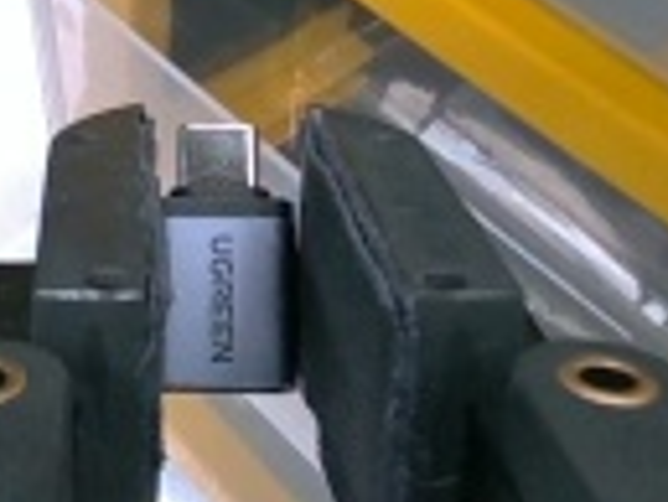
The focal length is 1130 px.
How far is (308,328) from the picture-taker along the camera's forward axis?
0.097 metres

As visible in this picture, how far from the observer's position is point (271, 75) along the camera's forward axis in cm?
25.9

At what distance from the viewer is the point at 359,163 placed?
0.312 feet

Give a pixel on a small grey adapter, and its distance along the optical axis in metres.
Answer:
(225, 292), 0.096 metres

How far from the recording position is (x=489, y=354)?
0.078 metres

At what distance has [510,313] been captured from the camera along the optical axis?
0.078m

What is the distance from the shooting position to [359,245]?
8.5 cm

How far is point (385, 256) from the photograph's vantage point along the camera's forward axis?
3.21 inches

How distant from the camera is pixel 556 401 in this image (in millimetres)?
71
